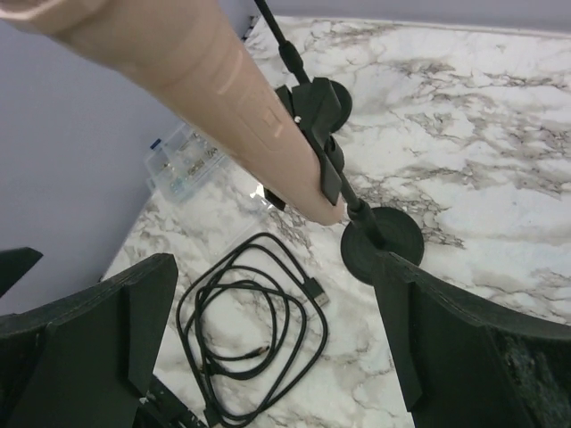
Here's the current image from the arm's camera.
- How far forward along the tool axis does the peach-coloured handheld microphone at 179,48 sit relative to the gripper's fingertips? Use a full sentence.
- Along where the gripper points, the separation between its tips and the peach-coloured handheld microphone at 179,48 is 0.5 inches.
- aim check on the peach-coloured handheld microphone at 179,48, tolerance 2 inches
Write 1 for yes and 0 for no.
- 0
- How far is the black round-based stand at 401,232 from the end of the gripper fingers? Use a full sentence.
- The black round-based stand at 401,232 sits 13.7 inches from the gripper's fingertips.
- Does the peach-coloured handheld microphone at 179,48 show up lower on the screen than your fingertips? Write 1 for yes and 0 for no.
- 0.
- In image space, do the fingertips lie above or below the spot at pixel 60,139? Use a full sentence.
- The fingertips appear below the spot at pixel 60,139 in the photo.
